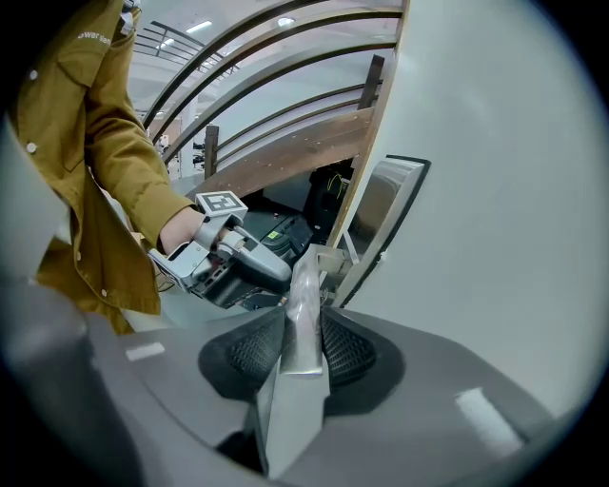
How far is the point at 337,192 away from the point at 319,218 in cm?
25.4

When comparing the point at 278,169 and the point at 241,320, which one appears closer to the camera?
the point at 241,320

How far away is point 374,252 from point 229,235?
0.589 feet

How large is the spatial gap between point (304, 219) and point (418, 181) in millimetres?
959

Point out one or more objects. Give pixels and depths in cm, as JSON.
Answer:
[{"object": "door handle", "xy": [306, 271], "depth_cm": 13.3}]

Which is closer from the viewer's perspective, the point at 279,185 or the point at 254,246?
the point at 254,246

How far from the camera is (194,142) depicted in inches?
104.05

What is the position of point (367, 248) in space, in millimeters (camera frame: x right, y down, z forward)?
(65, 8, 141)

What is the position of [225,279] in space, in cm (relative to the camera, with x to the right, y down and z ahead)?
(-11.0, 5.4, 18.2)

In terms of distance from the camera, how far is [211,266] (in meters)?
0.163

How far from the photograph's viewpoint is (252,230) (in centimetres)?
74.8

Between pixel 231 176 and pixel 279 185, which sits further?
pixel 279 185

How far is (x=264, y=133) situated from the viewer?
1.654 meters

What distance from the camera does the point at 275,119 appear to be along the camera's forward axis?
1.559m

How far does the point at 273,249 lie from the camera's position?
28.98 inches

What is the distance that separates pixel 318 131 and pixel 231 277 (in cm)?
66.4

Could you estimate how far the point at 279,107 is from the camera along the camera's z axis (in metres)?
1.478

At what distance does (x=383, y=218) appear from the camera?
125 mm
